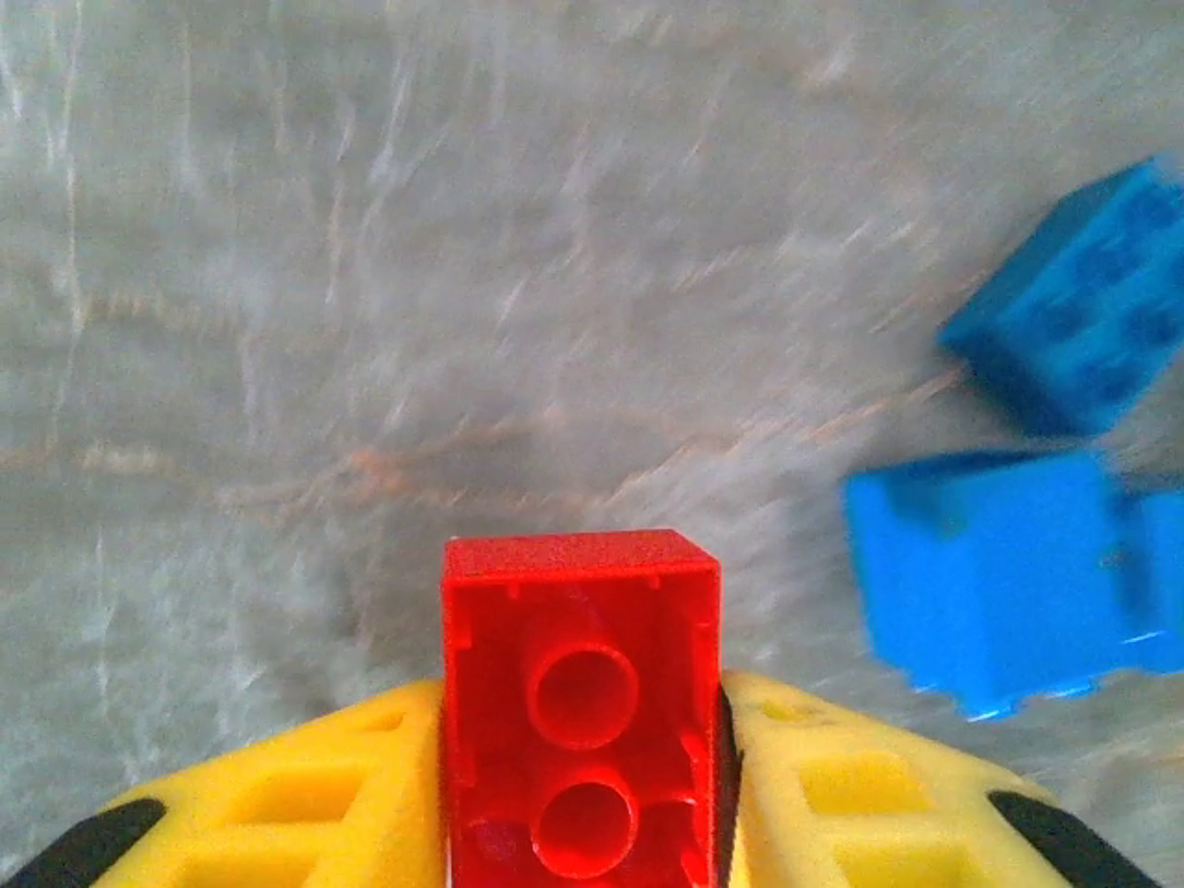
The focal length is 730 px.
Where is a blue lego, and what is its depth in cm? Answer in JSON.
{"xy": [1075, 324], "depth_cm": 13.7}
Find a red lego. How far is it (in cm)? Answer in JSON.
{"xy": [581, 637], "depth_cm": 7.8}
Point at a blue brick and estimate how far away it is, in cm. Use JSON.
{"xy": [985, 550], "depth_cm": 12.0}
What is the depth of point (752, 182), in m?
0.146
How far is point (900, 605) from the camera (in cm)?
13.7
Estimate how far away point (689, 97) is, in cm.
14.4
